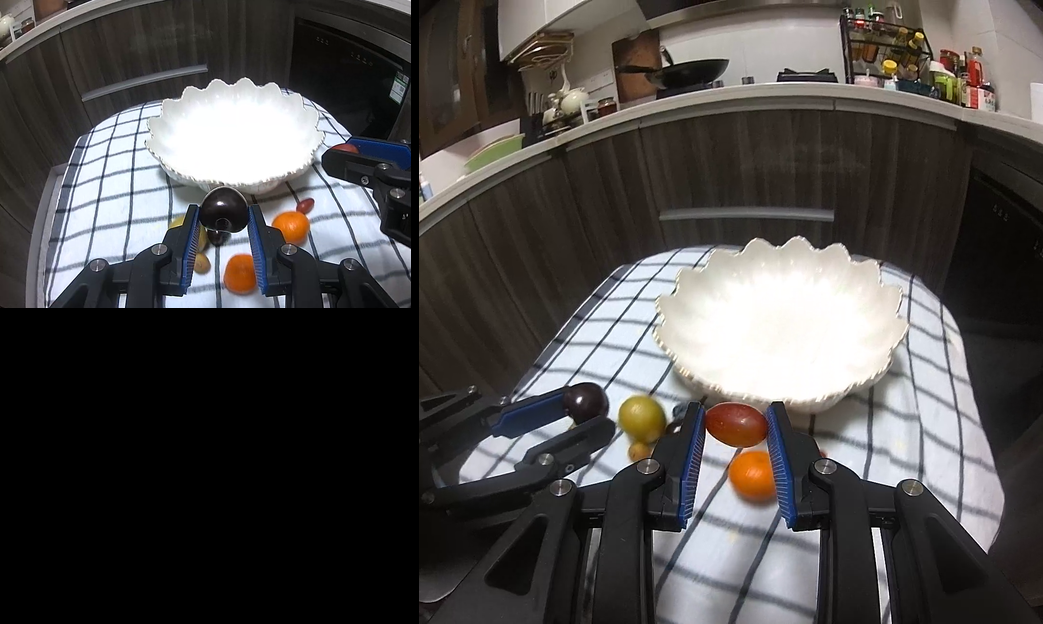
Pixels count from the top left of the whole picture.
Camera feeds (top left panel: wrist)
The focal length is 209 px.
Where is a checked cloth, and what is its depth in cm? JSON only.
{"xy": [117, 185], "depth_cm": 31.1}
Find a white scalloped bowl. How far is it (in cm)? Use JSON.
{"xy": [172, 120], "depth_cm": 37.3}
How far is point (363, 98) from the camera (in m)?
0.546
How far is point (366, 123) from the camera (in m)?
0.564
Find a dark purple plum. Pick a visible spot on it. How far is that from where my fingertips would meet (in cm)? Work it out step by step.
Where the fingertips would meet: pixel (223, 211), depth ≈ 13.1 cm
Dark purple plum: pixel (223, 210), depth ≈ 10.7 cm
Forward = object depth − fingertip depth = 10.7 − 13.1 = -2.4 cm
Right of the fingertips ≈ 0.0 cm
Down from the fingertips ≈ -0.7 cm
Total distance = √(forward² + right² + down²) = √((-2.4)² + 0.0² + (-0.7)²) = 2.5 cm
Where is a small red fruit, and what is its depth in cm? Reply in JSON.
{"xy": [305, 205], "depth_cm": 26.0}
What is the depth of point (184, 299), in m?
0.188
